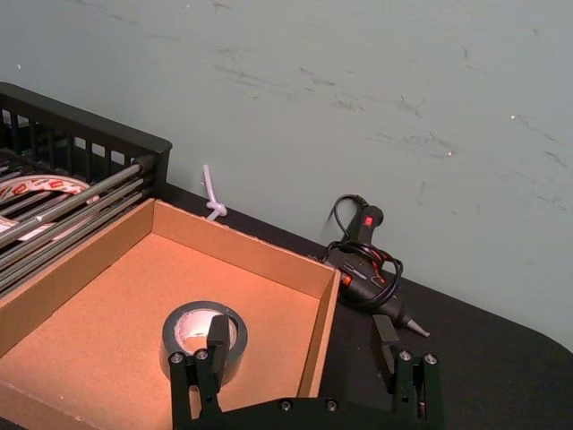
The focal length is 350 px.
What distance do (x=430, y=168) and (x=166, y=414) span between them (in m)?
0.321

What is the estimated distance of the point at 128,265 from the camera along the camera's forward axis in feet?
1.034

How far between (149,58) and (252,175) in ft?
0.579

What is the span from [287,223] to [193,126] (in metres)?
0.163

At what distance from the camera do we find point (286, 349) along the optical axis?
284 millimetres

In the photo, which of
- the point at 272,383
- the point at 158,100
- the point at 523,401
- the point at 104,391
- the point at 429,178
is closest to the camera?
the point at 104,391

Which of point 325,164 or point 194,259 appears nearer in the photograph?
point 194,259

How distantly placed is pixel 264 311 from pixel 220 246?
8.0 centimetres

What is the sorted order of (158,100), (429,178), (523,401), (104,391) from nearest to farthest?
1. (104,391)
2. (523,401)
3. (429,178)
4. (158,100)

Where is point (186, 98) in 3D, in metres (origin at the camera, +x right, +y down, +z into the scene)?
(-0.119, -0.142, 0.408)

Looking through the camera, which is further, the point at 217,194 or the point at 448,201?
the point at 217,194

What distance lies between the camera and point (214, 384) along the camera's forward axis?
14.4cm

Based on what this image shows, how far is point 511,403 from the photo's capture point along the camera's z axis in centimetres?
29.9

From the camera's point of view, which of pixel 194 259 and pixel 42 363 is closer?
pixel 42 363

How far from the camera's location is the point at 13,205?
0.323m

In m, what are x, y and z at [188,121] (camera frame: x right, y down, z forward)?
(-0.120, -0.118, 0.420)

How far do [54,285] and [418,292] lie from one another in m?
0.352

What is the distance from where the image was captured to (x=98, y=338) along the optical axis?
9.77 inches

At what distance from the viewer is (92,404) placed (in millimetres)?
211

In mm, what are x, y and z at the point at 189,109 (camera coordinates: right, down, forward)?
(-117, -130, 413)

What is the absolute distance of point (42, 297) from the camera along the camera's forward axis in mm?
238

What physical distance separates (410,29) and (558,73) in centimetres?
13.3

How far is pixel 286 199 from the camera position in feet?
1.396
